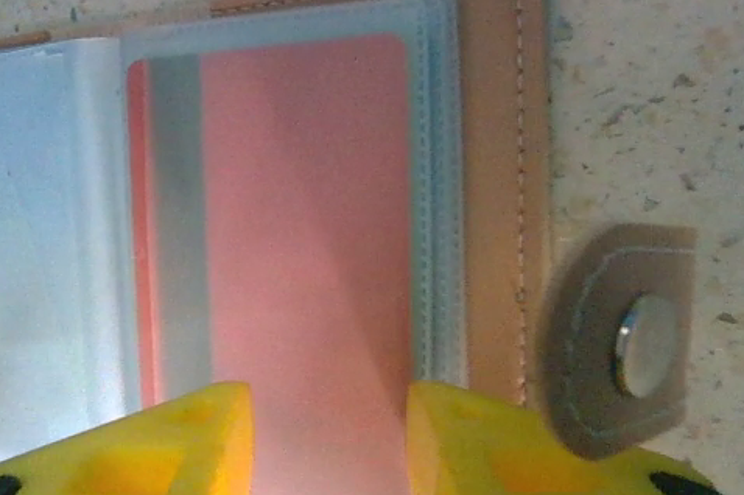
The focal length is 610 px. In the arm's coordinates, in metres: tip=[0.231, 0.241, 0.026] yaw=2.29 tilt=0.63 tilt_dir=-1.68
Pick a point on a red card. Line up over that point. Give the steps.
Red card: pixel (301, 274)
Going straight down, the gripper lands at: (353, 393)
Gap right in the picture ~ -0.009 m
Gap up in the picture ~ 0.020 m
Picture right, in the arm's axes = (cos(yaw), sin(yaw)) = (cos(2.29), sin(2.29)) = (-0.659, 0.752)
Picture up, in the arm's axes = (-sin(yaw), cos(yaw)) = (-0.752, -0.659)
Move = gap right * picture right + gap up * picture up = -0.009 * (-0.659, 0.752) + 0.020 * (-0.752, -0.659) = (-0.009, -0.020) m
Target = tip + move = (0.231, 0.241) + (-0.009, -0.020) = (0.222, 0.221) m
Length of the move = sqrt((-0.009)**2 + (-0.020)**2) = 0.022 m
Lined up before the move (within 0.02 m)? 0.022 >= 0.02, so no
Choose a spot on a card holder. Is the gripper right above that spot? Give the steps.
Card holder: pixel (505, 119)
Going straight down, the gripper lands at: (353, 393)
Gap right in the picture ~ 0.024 m
Gap up in the picture ~ 0.044 m
Picture right, in the arm's axes = (cos(yaw), sin(yaw)) = (cos(2.29), sin(2.29)) = (-0.659, 0.752)
Picture up, in the arm's axes = (-sin(yaw), cos(yaw)) = (-0.752, -0.659)
Move = gap right * picture right + gap up * picture up = 0.024 * (-0.659, 0.752) + 0.044 * (-0.752, -0.659) = (-0.049, -0.011) m
Target = tip + move = (0.231, 0.241) + (-0.049, -0.011) = (0.182, 0.230) m
Length of the move = sqrt((-0.049)**2 + (-0.011)**2) = 0.050 m
Lined up (within 0.02 m)? 0.050 >= 0.02, so no
